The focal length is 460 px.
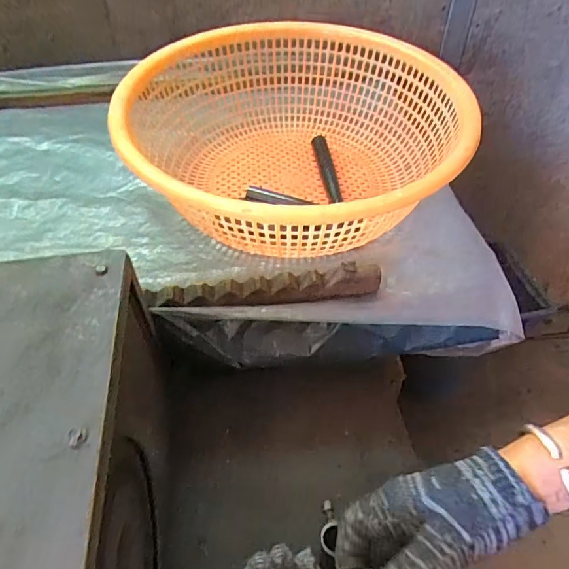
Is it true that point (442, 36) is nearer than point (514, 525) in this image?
No

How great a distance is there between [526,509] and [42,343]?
34.7cm

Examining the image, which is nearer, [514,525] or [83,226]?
[514,525]

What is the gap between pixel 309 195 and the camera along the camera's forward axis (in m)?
0.621

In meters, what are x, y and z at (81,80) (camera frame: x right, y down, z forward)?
(-0.346, -0.349, 0.792)

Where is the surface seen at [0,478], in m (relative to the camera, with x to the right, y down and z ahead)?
(-0.164, 0.112, 0.268)

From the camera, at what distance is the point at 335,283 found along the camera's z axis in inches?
19.40

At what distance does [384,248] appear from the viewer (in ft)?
1.810

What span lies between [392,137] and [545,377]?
3.736 feet

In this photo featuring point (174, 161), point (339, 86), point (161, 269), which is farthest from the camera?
point (339, 86)

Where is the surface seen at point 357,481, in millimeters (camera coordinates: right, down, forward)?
(76, 207, 487)

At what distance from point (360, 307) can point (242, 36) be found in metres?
0.421

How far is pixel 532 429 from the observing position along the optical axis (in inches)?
13.14

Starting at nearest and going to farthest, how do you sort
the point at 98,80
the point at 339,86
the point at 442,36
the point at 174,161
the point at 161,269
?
the point at 161,269 < the point at 174,161 < the point at 339,86 < the point at 98,80 < the point at 442,36

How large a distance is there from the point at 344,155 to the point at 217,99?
0.664 feet

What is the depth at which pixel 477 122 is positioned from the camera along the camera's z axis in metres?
0.481

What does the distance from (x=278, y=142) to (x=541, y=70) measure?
0.645 metres

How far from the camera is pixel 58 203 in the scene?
1.931 ft

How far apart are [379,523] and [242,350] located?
0.221 meters

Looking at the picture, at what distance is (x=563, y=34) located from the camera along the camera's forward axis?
0.912m

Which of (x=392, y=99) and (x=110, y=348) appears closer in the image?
(x=110, y=348)

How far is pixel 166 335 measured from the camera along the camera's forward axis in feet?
1.578

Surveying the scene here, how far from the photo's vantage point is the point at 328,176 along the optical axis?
619 millimetres
